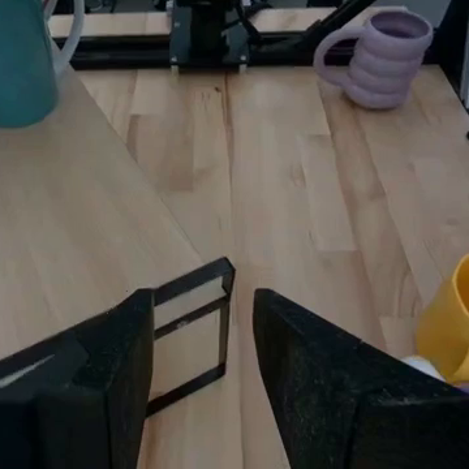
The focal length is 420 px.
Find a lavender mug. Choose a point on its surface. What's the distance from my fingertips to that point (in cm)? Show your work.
Where the fingertips would meet: at (211, 312), depth ≈ 11.0 cm
Lavender mug: at (394, 37), depth ≈ 55.3 cm
Forward = object depth − fingertip depth = 55.3 − 11.0 = 44.3 cm
Right of the fingertips ≈ 28.4 cm
Down from the fingertips ≈ -28.6 cm
Distance = √(forward² + right² + down²) = √(44.3² + 28.4² + (-28.6)²) = 59.9 cm
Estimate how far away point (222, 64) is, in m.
0.650
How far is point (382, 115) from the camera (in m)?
0.585
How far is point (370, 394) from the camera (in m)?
0.059
